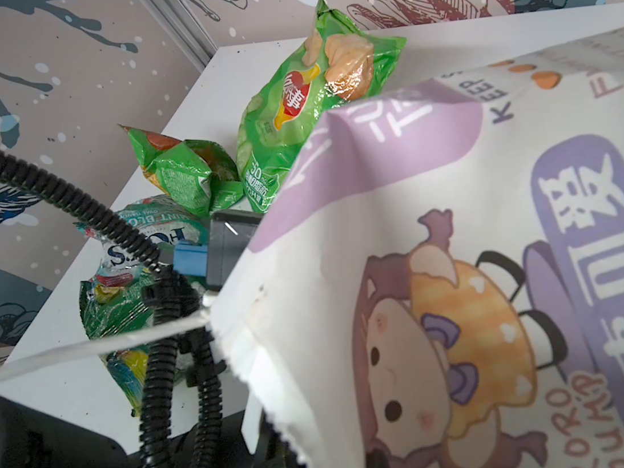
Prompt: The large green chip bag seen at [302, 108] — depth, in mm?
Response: roughly 359 mm

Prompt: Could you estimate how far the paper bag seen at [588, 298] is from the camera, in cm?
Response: roughly 10.2 cm

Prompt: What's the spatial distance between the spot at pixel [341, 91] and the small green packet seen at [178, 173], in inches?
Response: roughly 7.9 in

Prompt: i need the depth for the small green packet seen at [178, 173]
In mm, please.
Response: roughly 432 mm

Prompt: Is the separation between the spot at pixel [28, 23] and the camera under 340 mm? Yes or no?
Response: no

